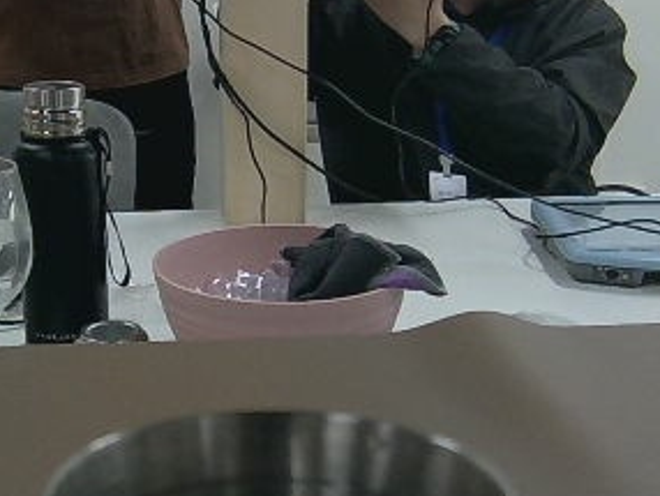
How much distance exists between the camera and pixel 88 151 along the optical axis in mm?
818

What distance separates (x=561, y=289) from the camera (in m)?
1.065

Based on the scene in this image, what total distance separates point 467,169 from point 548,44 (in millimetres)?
288

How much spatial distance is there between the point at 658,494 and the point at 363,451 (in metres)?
0.311

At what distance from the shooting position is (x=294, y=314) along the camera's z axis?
28.61 inches

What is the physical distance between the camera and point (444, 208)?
4.402 ft

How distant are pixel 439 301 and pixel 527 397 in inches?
17.79

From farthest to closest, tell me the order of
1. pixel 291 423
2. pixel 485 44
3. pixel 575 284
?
pixel 485 44
pixel 575 284
pixel 291 423

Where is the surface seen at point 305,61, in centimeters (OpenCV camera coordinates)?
(-2.8, -20.8, 120.7)

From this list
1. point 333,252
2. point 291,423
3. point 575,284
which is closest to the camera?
point 291,423

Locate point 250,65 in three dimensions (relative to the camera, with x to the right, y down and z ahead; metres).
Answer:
(-0.089, -0.202, 1.195)

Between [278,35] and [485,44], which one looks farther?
[485,44]

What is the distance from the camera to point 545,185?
56.57 inches

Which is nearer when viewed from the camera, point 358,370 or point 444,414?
point 444,414

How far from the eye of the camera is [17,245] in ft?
2.264

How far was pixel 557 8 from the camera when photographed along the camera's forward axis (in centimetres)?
159.7

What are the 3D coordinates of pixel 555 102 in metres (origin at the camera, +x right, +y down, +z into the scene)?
(0.277, -0.181, 1.398)

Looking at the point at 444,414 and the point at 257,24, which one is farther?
the point at 257,24

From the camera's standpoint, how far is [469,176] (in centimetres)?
142.8

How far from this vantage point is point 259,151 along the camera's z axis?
48.04 inches

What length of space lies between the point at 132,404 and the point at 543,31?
1173 mm

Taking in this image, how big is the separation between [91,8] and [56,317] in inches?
31.53

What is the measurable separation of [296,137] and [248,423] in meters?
1.018
